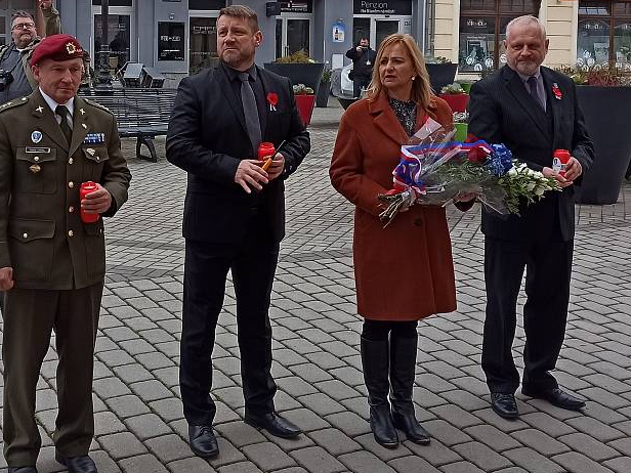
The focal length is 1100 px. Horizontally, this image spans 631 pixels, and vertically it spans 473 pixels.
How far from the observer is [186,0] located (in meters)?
30.1

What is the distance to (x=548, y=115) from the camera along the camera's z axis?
557cm

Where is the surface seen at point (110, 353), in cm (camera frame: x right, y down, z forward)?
(-120, 69, 642)

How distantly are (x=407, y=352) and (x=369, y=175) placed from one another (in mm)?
864

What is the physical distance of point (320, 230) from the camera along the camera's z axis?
1040cm

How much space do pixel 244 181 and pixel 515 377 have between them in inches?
76.2

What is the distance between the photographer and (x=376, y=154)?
16.8ft

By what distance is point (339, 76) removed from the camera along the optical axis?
25752mm

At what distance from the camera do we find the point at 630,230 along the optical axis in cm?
1062

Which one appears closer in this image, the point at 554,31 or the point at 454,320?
the point at 454,320

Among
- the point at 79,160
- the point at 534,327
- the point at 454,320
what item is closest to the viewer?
the point at 79,160

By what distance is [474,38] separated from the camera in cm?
3300

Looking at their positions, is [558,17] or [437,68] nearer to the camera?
[437,68]

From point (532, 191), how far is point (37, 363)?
92.6 inches

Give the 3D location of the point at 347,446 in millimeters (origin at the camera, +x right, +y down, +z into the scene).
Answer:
(150, 977, 5124)

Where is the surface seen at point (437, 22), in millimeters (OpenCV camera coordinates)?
(3582, -6283, 32254)

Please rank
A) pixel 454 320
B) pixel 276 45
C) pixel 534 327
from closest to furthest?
pixel 534 327 < pixel 454 320 < pixel 276 45

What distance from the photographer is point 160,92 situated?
15.6 meters

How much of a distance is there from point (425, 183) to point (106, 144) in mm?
1408

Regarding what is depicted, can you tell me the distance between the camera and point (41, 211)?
4509 millimetres

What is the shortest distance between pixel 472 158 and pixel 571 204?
36.1 inches

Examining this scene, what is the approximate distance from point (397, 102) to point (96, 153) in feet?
4.79

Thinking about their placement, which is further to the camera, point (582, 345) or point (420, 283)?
point (582, 345)
